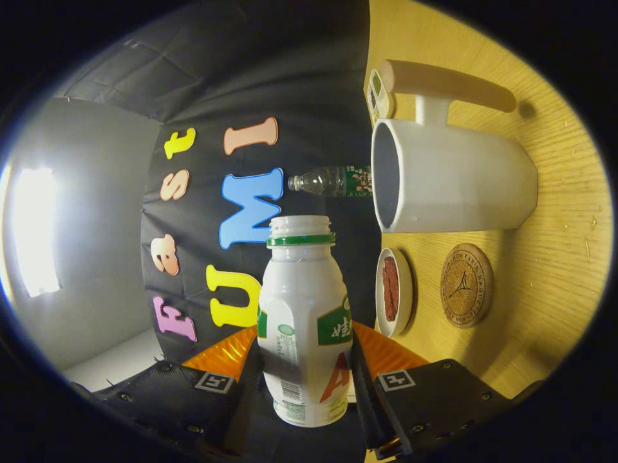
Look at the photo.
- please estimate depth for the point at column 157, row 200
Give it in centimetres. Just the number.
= 100.9
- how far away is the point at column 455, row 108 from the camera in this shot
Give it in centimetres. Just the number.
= 12.9
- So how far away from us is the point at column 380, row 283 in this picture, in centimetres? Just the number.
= 38.0
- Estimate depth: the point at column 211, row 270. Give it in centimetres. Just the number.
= 87.5
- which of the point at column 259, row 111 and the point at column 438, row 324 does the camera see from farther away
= point at column 259, row 111
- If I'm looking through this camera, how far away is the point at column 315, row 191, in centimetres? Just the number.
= 36.2
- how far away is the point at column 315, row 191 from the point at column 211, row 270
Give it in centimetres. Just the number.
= 74.0
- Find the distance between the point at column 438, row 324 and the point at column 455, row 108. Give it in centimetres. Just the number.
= 25.1
